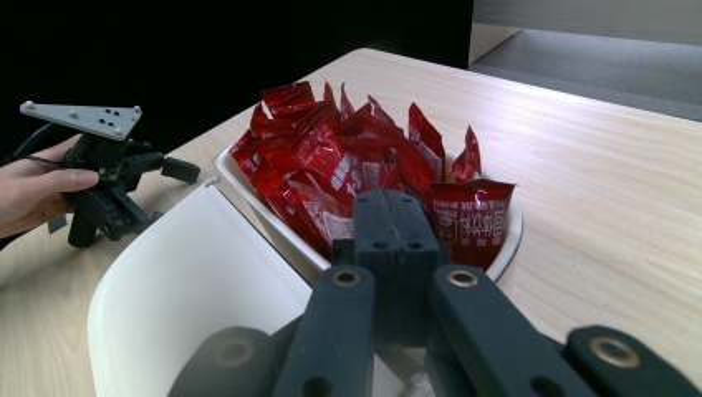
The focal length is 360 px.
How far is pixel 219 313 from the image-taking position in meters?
0.15

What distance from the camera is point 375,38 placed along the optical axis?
1.42 m

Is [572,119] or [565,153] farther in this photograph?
[572,119]

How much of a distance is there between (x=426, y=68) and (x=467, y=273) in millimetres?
513

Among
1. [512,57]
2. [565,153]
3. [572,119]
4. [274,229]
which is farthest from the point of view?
[512,57]

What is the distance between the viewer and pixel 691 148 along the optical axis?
0.31 meters

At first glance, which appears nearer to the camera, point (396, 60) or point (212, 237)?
point (212, 237)

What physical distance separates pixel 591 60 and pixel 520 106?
5.582ft

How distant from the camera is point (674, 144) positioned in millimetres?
313

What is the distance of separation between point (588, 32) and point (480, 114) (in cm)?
133.8

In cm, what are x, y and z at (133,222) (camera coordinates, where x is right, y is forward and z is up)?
(-20.3, 33.5, -2.3)

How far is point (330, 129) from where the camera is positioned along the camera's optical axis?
0.15 meters

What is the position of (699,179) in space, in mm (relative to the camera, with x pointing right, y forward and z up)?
(274, 281, 15)

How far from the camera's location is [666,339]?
8.11 inches

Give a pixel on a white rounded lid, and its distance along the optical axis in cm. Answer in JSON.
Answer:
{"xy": [191, 282], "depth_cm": 16.6}

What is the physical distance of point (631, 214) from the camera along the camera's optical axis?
0.27 metres

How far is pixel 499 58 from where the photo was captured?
1924 millimetres

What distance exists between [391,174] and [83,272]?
39.0cm
